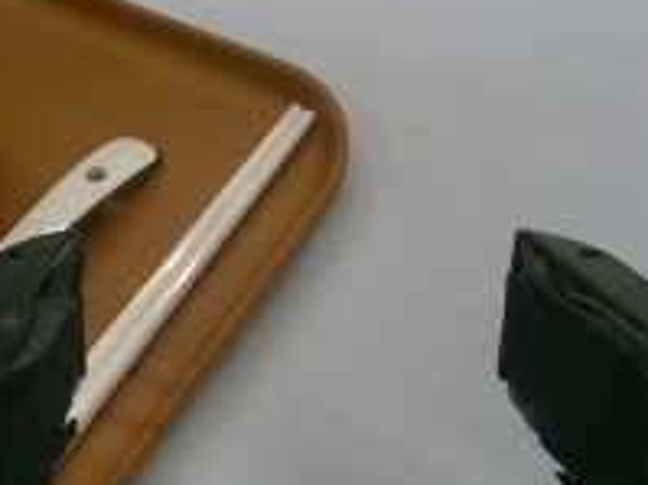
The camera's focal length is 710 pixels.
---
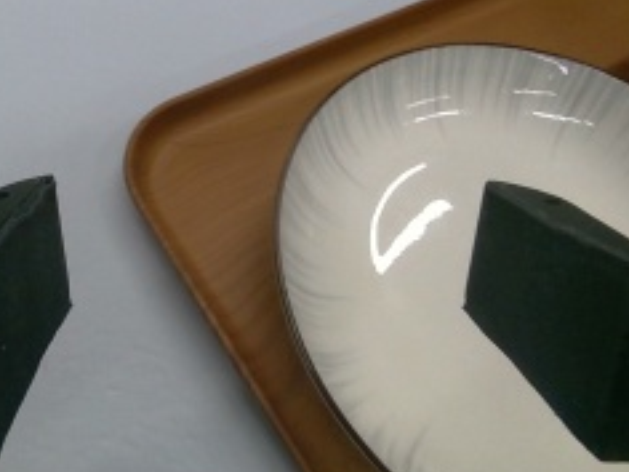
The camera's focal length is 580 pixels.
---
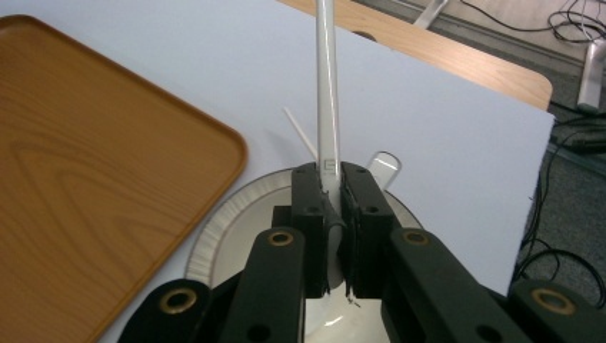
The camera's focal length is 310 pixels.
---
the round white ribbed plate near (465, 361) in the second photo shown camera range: 20.0 cm
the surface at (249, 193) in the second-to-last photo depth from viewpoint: 21.2 cm
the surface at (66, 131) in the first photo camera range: 21.8 cm
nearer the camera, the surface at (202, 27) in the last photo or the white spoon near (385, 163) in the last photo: the white spoon near (385, 163) in the last photo
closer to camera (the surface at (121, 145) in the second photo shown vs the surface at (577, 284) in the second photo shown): the surface at (577, 284) in the second photo shown
